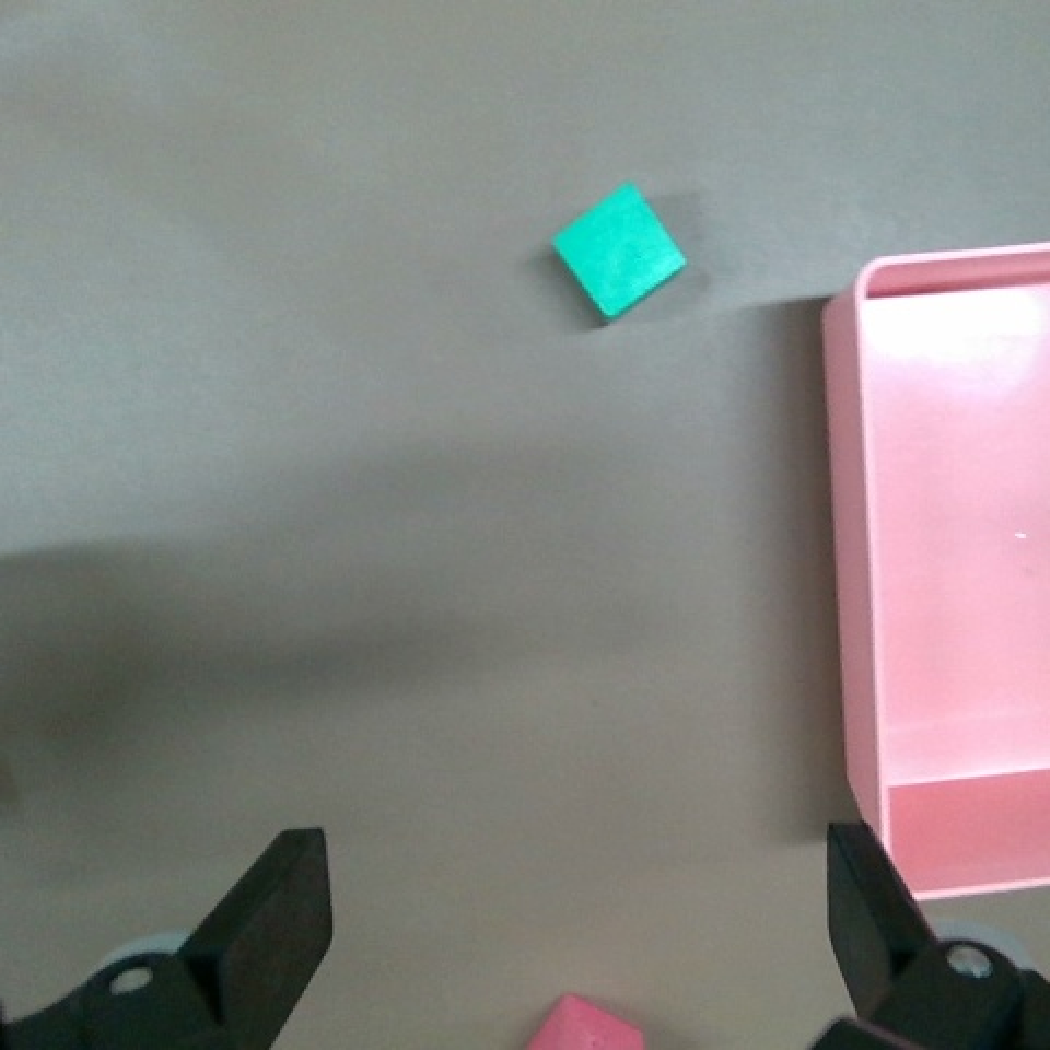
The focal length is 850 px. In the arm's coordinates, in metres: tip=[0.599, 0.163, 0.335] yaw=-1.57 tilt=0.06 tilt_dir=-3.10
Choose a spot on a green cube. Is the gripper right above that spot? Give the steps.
Green cube: pixel (617, 250)
Going straight down, the gripper lands at: (609, 531)
Gap right in the picture ≈ 0.007 m
Gap up in the picture ≈ 0.150 m
Picture right, in the arm's axes = (cos(yaw), sin(yaw)) = (cos(-1.57), sin(-1.57)) = (0.001, -1.000)
Picture up, in the arm's axes = (-sin(yaw), cos(yaw)) = (1.000, 0.001)
Move = gap right × picture right + gap up × picture up = 0.007 × (0.001, -1.000) + 0.150 × (1.000, 0.001) = (0.150, -0.007) m
New position = tip + move = (0.599, 0.163) + (0.150, -0.007) = (0.749, 0.156) m
Distance to move = √(0.150² + (-0.007)²) = 0.150 m
Lined up (within 0.02 m)? 0.150 ≥ 0.02, so no
